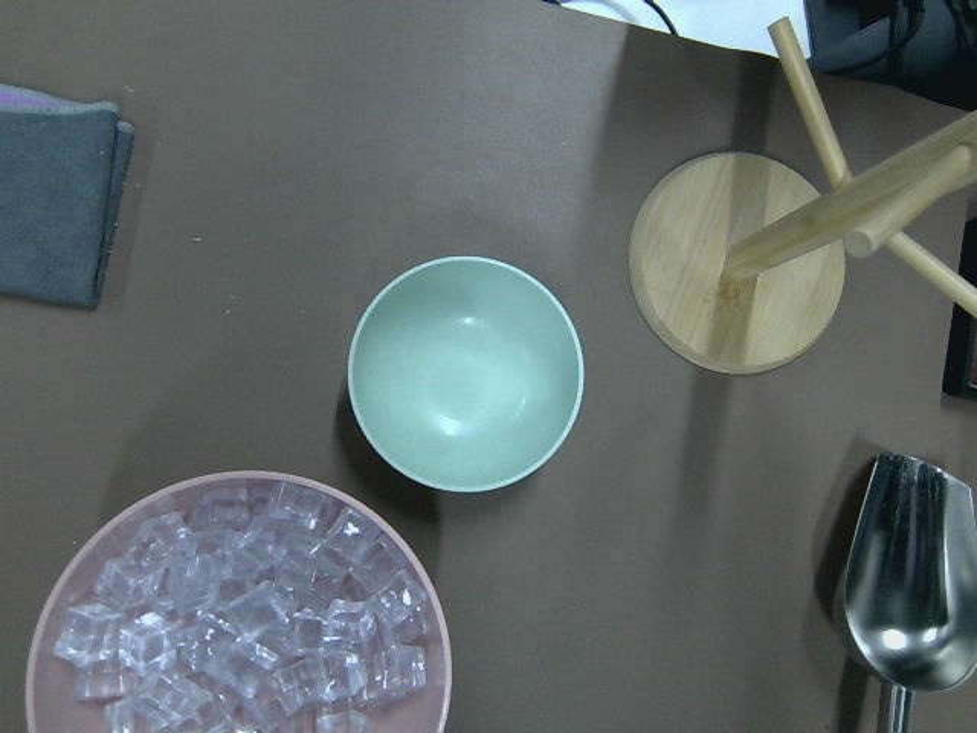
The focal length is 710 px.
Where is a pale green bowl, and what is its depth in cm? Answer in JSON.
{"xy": [466, 358], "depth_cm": 44.8}
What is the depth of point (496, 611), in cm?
44.6
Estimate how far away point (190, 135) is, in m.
0.451
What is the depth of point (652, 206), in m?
0.469
